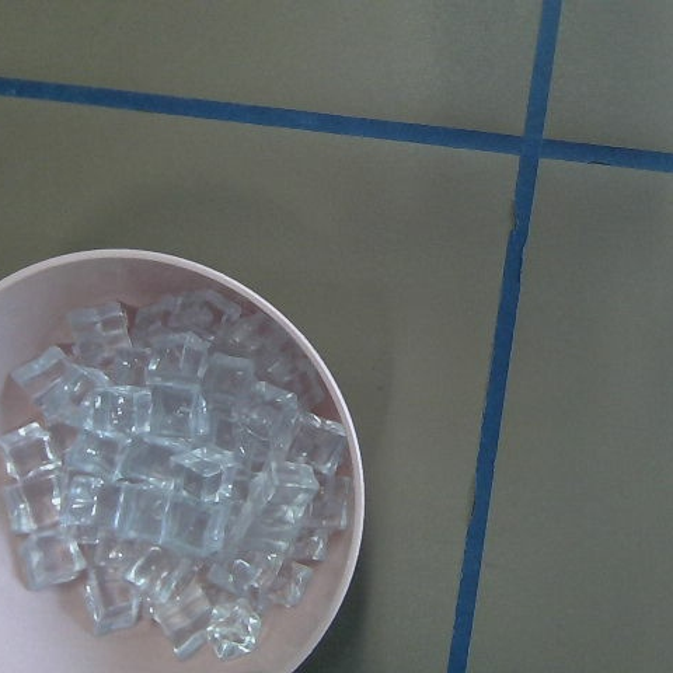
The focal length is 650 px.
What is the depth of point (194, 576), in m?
0.317
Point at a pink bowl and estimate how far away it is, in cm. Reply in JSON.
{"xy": [13, 627], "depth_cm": 30.3}
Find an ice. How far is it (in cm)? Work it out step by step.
Location: (25, 447)
Edge pixels: (19, 429), (36, 472)
Size in the image = √((36 − 19)² + (472 − 429)²) = 46 px
Real size ≈ 2.3 cm
Depth = focal length × real size ÷ size in the image = 650 × 2.3 ÷ 46 = 32.5 cm
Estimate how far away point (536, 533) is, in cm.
35.0
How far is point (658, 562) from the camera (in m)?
0.347
